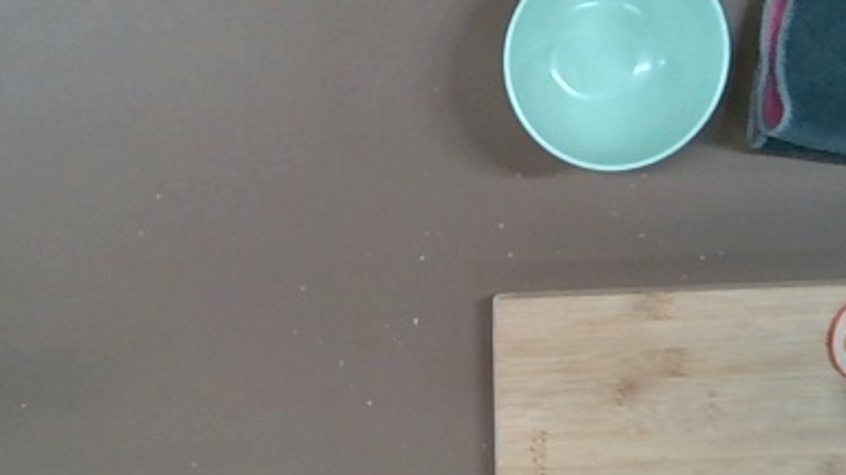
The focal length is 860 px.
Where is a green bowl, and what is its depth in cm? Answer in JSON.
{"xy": [617, 36], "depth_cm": 48.9}
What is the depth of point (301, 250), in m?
0.537
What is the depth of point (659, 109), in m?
0.481
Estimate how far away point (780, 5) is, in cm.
48.4
